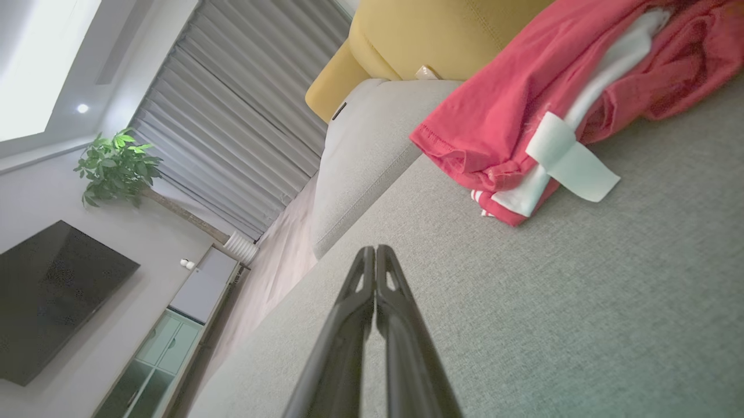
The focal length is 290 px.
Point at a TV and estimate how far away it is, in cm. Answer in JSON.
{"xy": [52, 296], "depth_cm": 189.7}
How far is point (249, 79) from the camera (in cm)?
328.4
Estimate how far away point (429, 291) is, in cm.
22.0
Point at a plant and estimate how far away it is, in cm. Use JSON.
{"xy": [115, 165], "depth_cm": 270.5}
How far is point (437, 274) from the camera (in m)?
0.225
